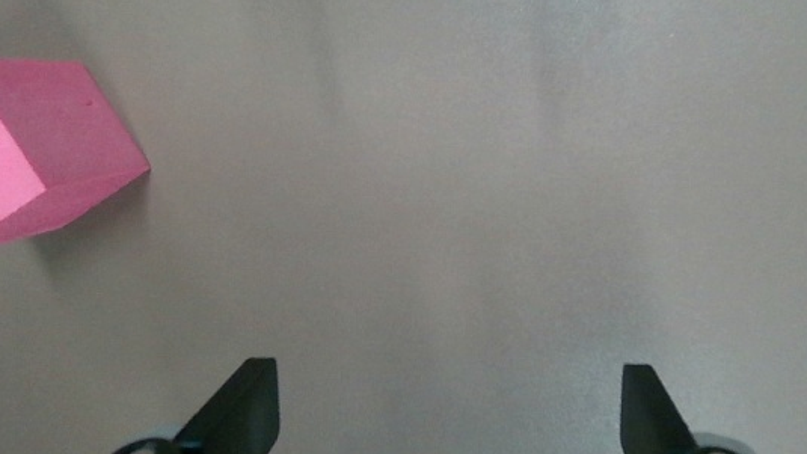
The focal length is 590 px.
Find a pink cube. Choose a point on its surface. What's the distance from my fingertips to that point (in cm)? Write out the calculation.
Where the fingertips would meet: at (450, 393), depth ≈ 16.4 cm
Pink cube: at (53, 166), depth ≈ 23.0 cm
Ahead = object depth - fingertip depth = 23.0 - 16.4 = 6.6 cm
Right of the fingertips ≈ -16.2 cm
Down from the fingertips ≈ -6.5 cm
Distance = √(ahead² + right² + down²) = √(6.6² + (-16.2)² + (-6.5)²) = 18.7 cm
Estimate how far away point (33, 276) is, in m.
0.293
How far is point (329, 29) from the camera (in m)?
0.262
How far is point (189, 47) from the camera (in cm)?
26.9
